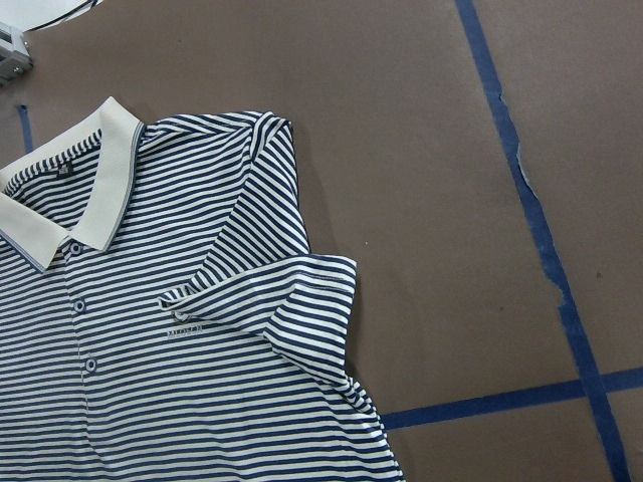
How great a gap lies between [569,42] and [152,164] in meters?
0.310

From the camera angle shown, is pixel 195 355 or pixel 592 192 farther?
pixel 195 355

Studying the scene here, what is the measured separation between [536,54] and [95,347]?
0.387m

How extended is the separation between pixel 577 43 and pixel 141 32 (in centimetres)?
34.2

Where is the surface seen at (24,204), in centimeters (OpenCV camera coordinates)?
(-27.9, -3.3, 43.4)

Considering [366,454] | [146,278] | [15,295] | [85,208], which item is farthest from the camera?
[15,295]

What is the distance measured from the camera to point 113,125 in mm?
383

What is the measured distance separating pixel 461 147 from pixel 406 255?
7.7cm

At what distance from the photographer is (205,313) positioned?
0.325m

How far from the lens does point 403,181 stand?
30.7 centimetres

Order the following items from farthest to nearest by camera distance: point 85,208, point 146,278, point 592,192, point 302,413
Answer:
point 85,208
point 146,278
point 302,413
point 592,192

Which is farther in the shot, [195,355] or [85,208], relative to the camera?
[85,208]

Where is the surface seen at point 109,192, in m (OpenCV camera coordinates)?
(-0.179, -0.040, 0.389)

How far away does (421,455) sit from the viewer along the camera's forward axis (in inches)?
11.22

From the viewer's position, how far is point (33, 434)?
1.310ft

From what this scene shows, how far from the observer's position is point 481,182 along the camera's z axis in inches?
11.36

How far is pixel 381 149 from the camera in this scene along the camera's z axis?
0.315 metres

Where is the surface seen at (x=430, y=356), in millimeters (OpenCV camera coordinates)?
(67, 73, 289)

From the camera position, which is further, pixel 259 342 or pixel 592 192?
pixel 259 342

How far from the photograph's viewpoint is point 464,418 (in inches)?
10.96

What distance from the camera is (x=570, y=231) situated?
10.54 inches

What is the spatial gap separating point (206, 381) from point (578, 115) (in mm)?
303
